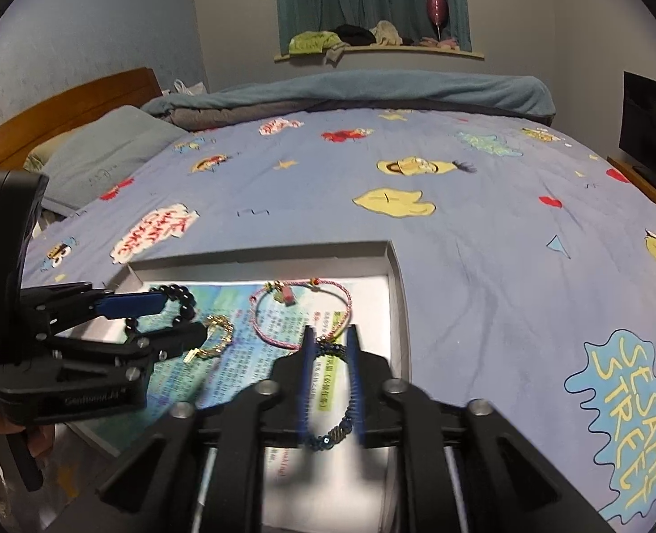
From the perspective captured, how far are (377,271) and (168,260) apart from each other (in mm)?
206

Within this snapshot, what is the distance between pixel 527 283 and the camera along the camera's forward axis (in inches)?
7.39

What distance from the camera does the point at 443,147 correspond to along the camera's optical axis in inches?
18.76

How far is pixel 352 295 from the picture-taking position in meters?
0.209

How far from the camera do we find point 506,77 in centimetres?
70.9

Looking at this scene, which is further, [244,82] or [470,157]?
[244,82]

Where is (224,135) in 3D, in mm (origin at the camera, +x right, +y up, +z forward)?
(-351, 445, 816)

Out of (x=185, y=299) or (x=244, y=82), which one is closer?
(x=185, y=299)

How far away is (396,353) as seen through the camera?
0.149 metres

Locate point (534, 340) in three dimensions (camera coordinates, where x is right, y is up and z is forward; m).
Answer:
(0.145, -0.052, 0.148)

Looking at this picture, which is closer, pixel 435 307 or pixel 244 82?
pixel 435 307

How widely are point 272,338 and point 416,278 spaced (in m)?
0.122

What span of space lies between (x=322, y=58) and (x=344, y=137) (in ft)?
5.521

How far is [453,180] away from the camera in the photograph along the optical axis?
352 millimetres

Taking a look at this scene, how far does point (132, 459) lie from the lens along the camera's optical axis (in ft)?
0.132

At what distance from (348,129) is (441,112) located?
0.415 metres

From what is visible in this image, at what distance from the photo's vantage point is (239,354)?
0.184 m
